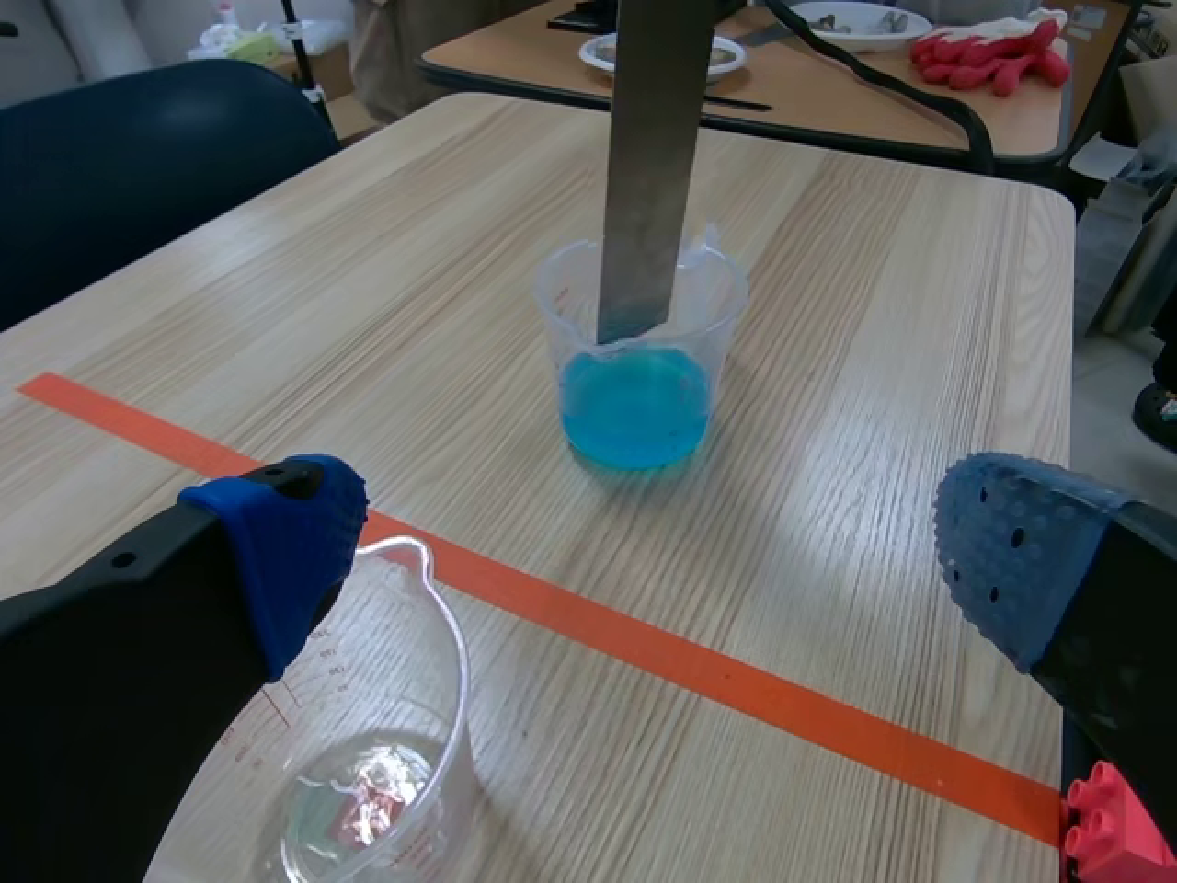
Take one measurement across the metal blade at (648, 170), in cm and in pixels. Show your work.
Physical size ≈ 3.3 cm
Opposite edges: (608, 167), (687, 173)
Apparent size = √((687 - 608)² + (173 - 167)²) = 79 px
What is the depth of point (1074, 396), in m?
1.55
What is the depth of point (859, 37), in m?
0.82
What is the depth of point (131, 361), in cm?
42.3
